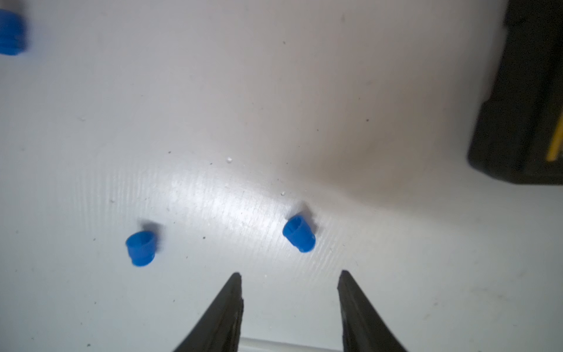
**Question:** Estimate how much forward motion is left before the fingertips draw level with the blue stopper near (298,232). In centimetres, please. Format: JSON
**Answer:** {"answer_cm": 3.5}

